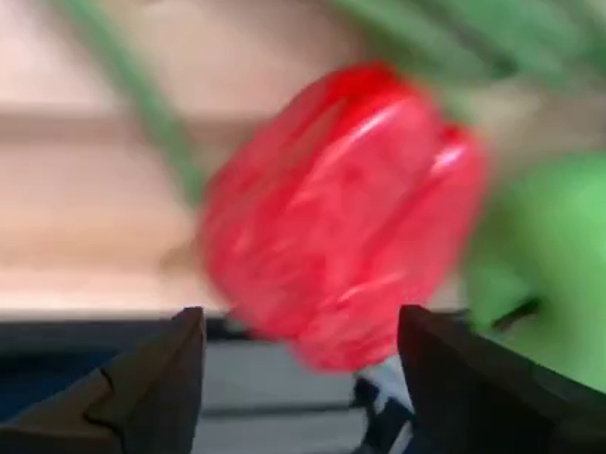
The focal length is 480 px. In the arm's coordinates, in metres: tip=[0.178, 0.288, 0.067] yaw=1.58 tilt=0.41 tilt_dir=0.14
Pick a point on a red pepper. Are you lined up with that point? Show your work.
Red pepper: at (340, 204)
Where the gripper would land: (298, 242)
Offset right in the image ≈ 0.011 m
Offset up in the image ≈ 0.009 m
Image right, in the arm's axes = (cos(yaw), sin(yaw)) = (cos(1.58), sin(1.58)) = (-0.009, 1.000)
Image up, in the arm's axes = (-sin(yaw), cos(yaw)) = (-1.000, -0.009)
Move = offset right · image right + offset up · image up = 0.011 · (-0.009, 1.000) + 0.009 · (-1.000, -0.009) = (-0.009, 0.011) m
Goal = tip + move = (0.178, 0.288) + (-0.009, 0.011) = (0.169, 0.299) m
Distance to move = √((-0.009)² + 0.011²) = 0.014 m
Lined up (within 0.02 m)? 0.014 < 0.02, so yes
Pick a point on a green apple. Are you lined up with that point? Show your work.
Green apple: at (594, 266)
Where the gripper would land: (298, 242)
Offset right in the image ≈ 0.085 m
Offset up in the image ≈ -0.009 m
Image right, in the arm's axes = (cos(yaw), sin(yaw)) = (cos(1.58), sin(1.58)) = (-0.009, 1.000)
Image up, in the arm's axes = (-sin(yaw), cos(yaw)) = (-1.000, -0.009)
Move = offset right · image right + offset up · image up = 0.085 · (-0.009, 1.000) + (-0.009) · (-1.000, -0.009) = (0.008, 0.085) m
Goal = tip + move = (0.178, 0.288) + (0.008, 0.085) = (0.186, 0.373) m
Distance to move = √(0.008² + 0.085²) = 0.085 m
Lined up (within 0.02 m)? 0.085 ≥ 0.02, so no
